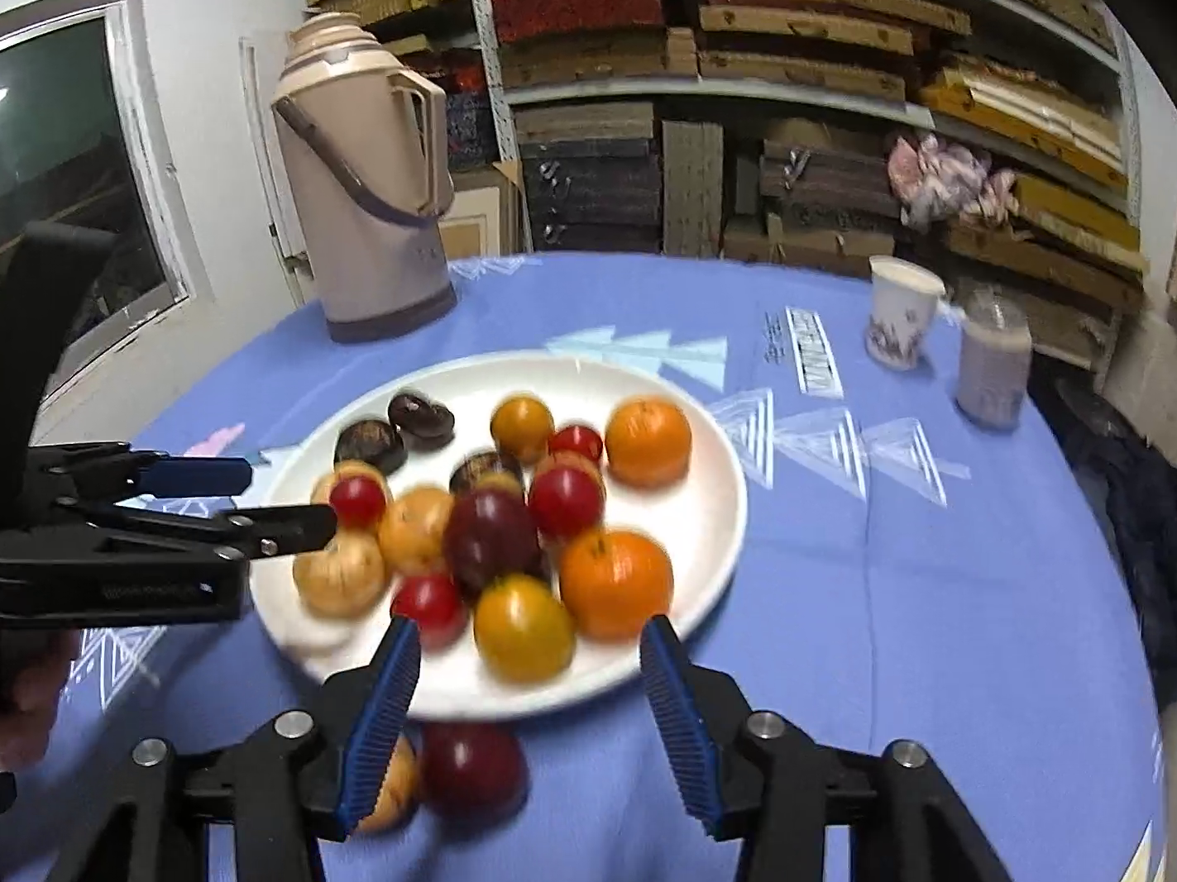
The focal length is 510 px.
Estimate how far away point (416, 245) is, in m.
0.48
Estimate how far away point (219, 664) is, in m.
0.23
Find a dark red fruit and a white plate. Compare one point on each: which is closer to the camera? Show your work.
Dark red fruit: at (428, 600), depth ≈ 20.1 cm
White plate: at (699, 518), depth ≈ 24.1 cm
Depths: 20.1 < 24.1
Answer: dark red fruit
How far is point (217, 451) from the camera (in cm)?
39.5
